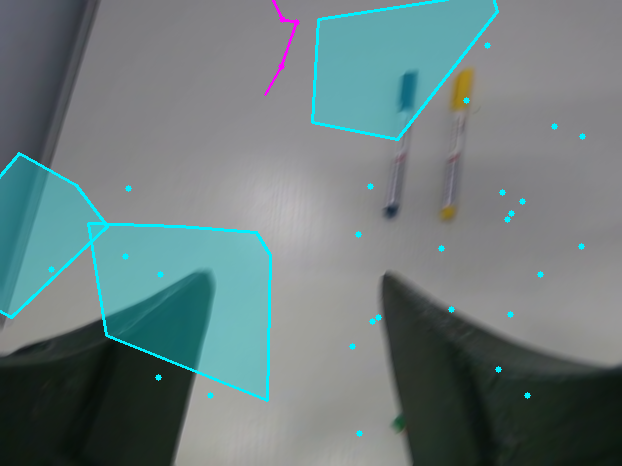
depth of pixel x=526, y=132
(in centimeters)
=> 33.0 centimeters
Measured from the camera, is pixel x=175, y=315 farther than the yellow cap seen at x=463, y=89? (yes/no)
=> No
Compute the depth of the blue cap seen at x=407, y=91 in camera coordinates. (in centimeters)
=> 34.8 centimeters
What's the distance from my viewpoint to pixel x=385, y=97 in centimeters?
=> 35.9 centimeters
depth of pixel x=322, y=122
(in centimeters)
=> 36.3 centimeters
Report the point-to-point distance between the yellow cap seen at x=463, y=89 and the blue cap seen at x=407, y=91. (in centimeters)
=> 4.9 centimeters
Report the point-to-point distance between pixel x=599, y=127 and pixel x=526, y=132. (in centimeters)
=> 5.8 centimeters
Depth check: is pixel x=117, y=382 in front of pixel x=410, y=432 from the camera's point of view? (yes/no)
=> Yes
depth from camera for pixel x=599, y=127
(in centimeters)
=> 32.1 centimeters
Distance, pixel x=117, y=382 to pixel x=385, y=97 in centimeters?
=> 34.1 centimeters
